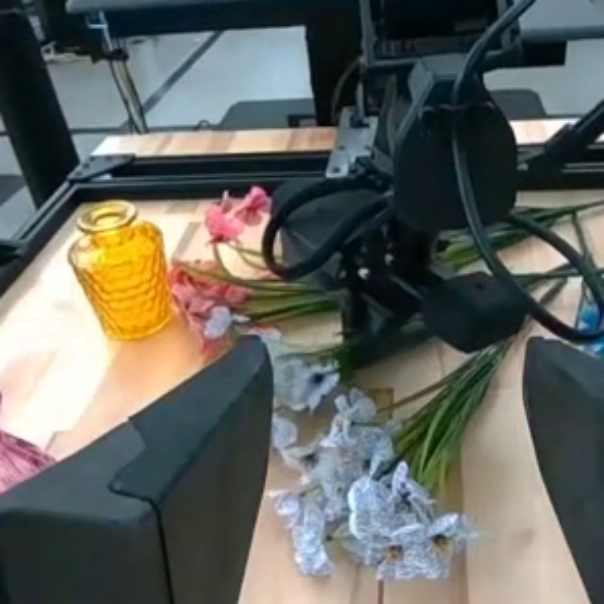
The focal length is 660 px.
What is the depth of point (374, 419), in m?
0.436
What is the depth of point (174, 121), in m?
3.146
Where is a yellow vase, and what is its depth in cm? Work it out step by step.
Pixel: (115, 256)
Edge pixels: (108, 203), (129, 338)
Span in pixels = √((129 - 108)² + (338 - 203)²) = 137 px
Real span ≈ 10.8 cm
Depth = focal length × real span / span in pixels = 660 × 10.8 / 137 = 52.0 cm
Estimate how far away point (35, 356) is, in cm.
52.3
